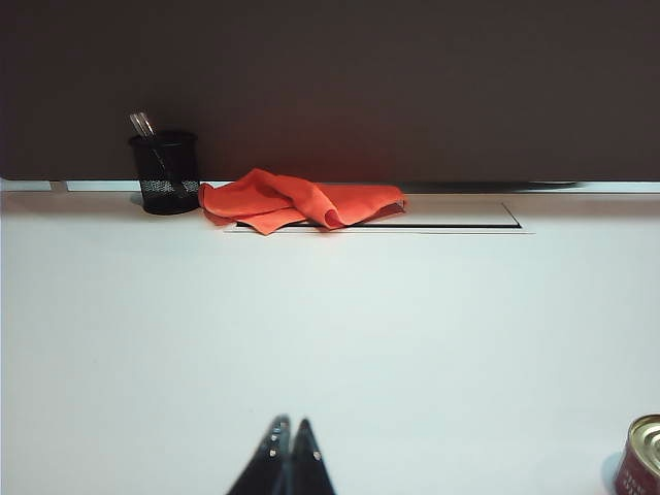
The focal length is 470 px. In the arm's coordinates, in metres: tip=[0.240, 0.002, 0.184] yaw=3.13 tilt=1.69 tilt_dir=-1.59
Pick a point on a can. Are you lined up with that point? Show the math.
Can: at (637, 474)
Spot straight below the gripper: below the picture
Offset right in the picture ~ 0.165 m
Offset up in the picture ~ 0.114 m
Picture right, in the arm's axes = (cos(yaw), sin(yaw)) = (cos(3.13), sin(3.13)) = (-1.000, 0.012)
Picture up, in the arm's axes = (-sin(yaw), cos(yaw)) = (-0.012, -1.000)
Move = offset right * picture right + offset up * picture up = 0.165 * (-1.000, 0.012) + 0.114 * (-0.012, -1.000) = (-0.166, -0.112) m
Target = tip + move = (0.240, 0.002) + (-0.166, -0.112) = (0.074, -0.110) m
Distance to move = sqrt((-0.166)**2 + (-0.112)**2) = 0.200 m
Lined up (within 0.02 m)? 0.200 >= 0.02, so no
